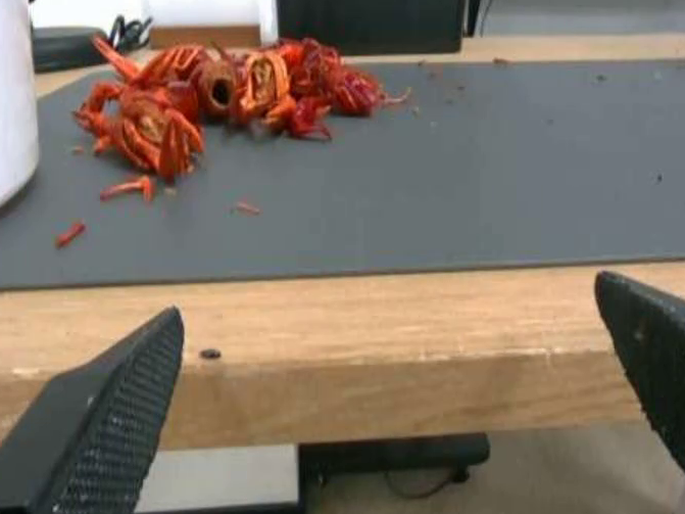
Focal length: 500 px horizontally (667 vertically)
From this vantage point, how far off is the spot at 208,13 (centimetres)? Approximately 69.0cm.
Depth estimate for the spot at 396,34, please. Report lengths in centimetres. It's about 60.2cm away.
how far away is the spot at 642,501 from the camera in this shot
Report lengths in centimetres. 109.0cm or so.
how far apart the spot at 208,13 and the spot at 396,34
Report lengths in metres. Roughly 0.271m.
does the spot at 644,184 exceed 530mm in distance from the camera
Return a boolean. False
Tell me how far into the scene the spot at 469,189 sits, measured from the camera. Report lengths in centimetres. Maybe 23.4cm.
